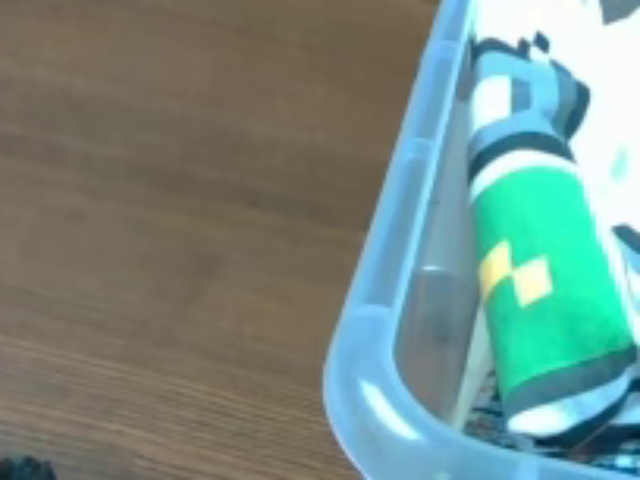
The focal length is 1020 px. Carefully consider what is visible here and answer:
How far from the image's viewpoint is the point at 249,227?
41.4 centimetres

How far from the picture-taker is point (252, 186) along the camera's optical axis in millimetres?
435

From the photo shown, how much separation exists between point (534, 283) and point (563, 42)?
0.309ft

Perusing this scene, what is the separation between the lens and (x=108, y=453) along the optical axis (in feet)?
1.054

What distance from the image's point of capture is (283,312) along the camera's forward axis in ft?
1.243

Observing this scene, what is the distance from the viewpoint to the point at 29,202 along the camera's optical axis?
1.337ft

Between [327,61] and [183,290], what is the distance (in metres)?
0.196

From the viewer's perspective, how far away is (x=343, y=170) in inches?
17.98

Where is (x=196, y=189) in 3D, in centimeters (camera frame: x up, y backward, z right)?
(2.1, -42.8, -4.7)

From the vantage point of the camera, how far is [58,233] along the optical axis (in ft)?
1.296

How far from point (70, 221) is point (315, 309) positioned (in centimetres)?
9.5

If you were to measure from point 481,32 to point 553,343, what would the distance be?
10.1 cm

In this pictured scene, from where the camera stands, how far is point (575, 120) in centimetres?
26.5

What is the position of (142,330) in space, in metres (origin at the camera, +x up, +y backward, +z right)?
(-0.029, -0.362, -0.055)

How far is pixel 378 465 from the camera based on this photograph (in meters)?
0.157

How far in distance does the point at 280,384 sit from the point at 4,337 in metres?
0.086

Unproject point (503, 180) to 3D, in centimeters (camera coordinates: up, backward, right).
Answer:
(1.4, -24.2, 4.4)

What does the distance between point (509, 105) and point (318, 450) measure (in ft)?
0.436
